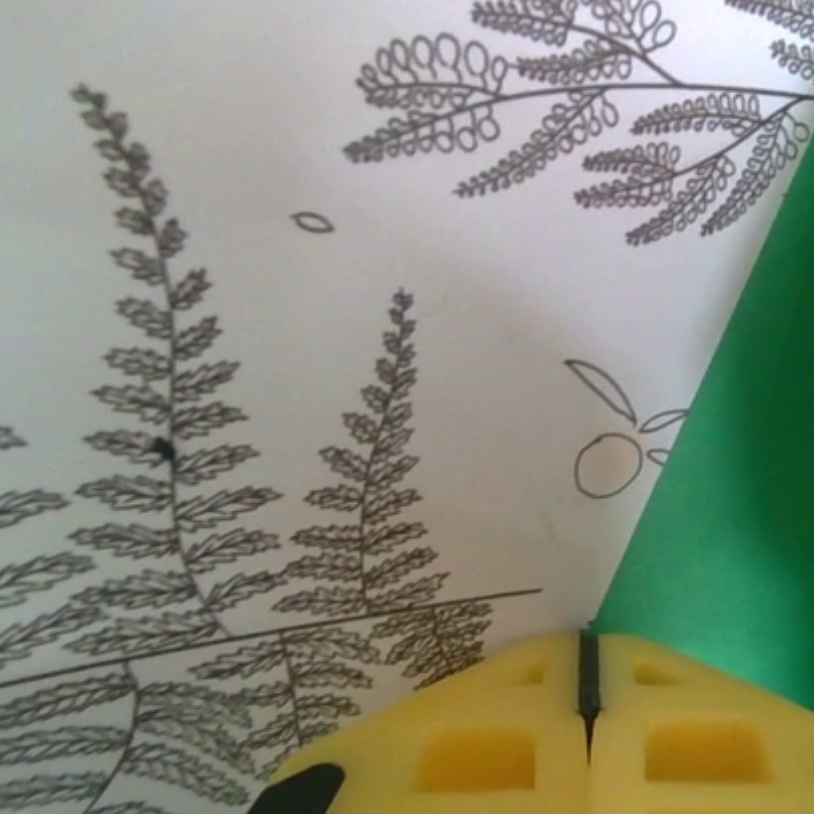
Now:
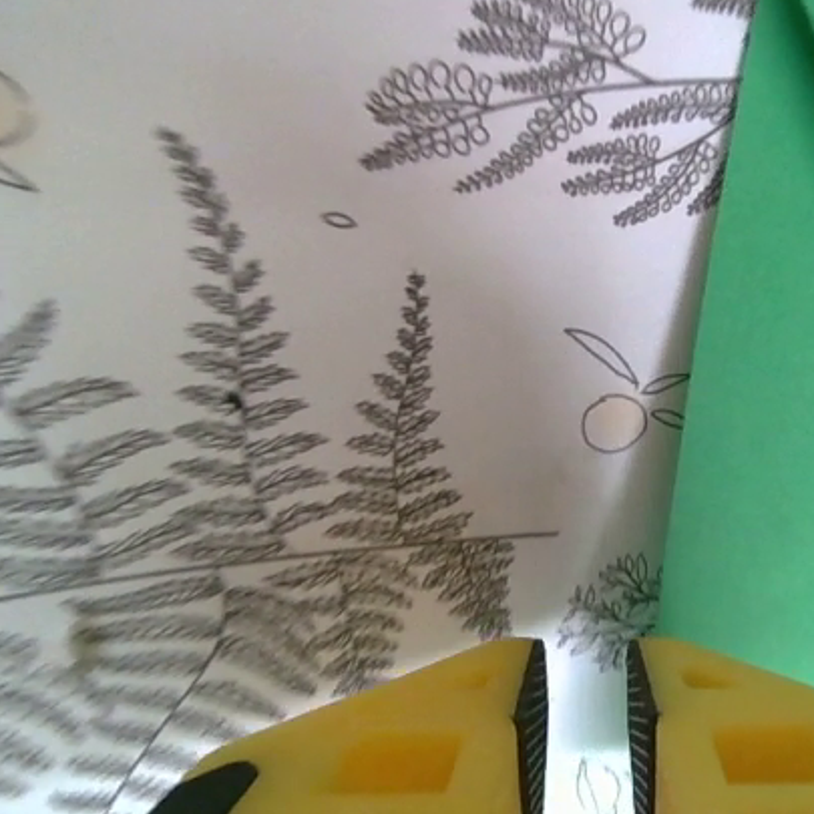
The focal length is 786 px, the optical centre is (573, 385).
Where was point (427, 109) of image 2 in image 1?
[429, 92]
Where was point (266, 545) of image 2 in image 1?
[195, 628]
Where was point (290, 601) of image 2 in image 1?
[221, 695]
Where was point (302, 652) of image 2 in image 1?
[233, 754]
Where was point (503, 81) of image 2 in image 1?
[520, 66]
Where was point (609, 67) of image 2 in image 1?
[636, 62]
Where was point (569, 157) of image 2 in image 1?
[585, 163]
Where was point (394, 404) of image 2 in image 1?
[367, 450]
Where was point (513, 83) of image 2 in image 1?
[531, 70]
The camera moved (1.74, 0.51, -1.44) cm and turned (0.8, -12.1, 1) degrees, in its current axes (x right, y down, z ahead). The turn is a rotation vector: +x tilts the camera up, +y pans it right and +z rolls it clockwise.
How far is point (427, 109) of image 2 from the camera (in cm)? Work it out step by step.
Match in image 1: (429, 92)
Lens distortion: small
Without the rotation = (429, 92) rotated by (-0.8, 12.1, -1) degrees = (592, 110)
Disparity in x = 592 - 427 = 165 px
Pixels from centre = 592 - 573 = 19 px
Depth = (focal length * move right - pixels from centre * move ahead) / disparity = (786 * 1.74 - 19 * (-1.44)) / 165 = (1367.64 - (-27.36)) / 165 = 1395 / 165 = 8.5 cm
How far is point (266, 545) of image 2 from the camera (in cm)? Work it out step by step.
Match in image 1: (195, 628)
Lens distortion: small
Without the rotation = (195, 628) rotated by (-0.8, 12.1, -1) degrees = (386, 627)
Disparity in x = 386 - 266 = 120 px
Pixels from centre = 386 - 573 = -187 px
Depth = (focal length * move right - pixels from centre * move ahead) / disparity = (786 * 1.74 - (-187) * (-1.44)) / 120 = (1367.64 - 269.28) / 120 = 1098.36 / 120 = 9.2 cm
